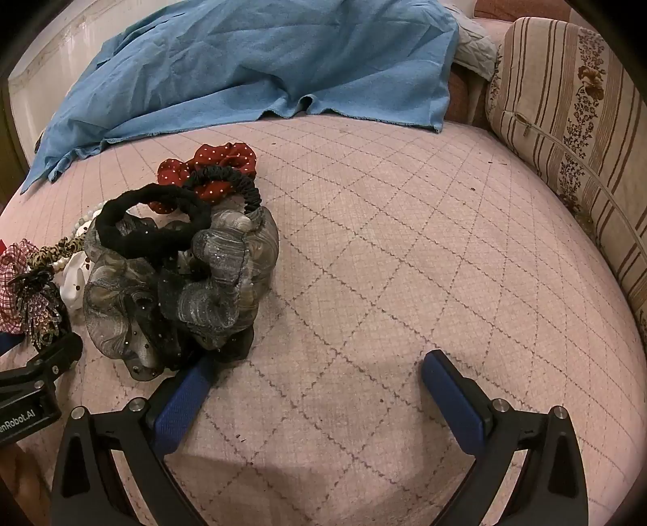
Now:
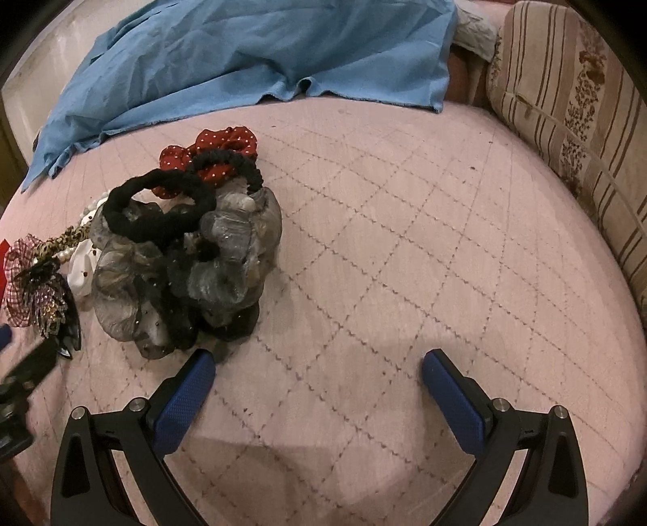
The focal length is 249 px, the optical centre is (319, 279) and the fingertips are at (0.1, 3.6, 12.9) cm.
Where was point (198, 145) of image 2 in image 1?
[196, 159]
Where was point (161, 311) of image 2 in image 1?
[149, 334]
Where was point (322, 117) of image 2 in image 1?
[323, 135]
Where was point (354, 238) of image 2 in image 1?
[353, 262]
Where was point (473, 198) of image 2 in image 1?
[473, 221]
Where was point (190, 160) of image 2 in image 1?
[188, 175]
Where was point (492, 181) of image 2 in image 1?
[491, 202]
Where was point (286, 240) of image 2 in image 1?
[283, 262]
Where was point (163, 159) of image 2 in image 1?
[161, 172]
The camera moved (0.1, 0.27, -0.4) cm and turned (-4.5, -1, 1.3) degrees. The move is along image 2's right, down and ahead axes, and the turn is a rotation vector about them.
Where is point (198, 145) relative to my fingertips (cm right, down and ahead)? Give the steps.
Same point in image 1: (196, 159)
Lens distortion: too large to triangulate
Depth by eye ≈ 16.7 cm
Right of the camera ≈ -10.1 cm
Down from the camera ≈ -11.2 cm
Offset = (right, down, depth) − fingertips = (-10.1, -11.2, 16.7) − (0.1, 3.6, 12.9) = (-10.2, -14.8, 3.8) cm
Between the fingers? no
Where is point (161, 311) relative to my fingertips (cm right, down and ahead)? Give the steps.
Same point in image 1: (149, 334)
Lens distortion: too large to triangulate
Depth by eye ≈ 8.4 cm
Right of the camera ≈ -6.3 cm
Down from the camera ≈ 1.3 cm
Offset = (right, down, depth) − fingertips = (-6.3, 1.3, 8.4) − (0.1, 3.6, 12.9) = (-6.4, -2.3, -4.5) cm
Between the fingers? no
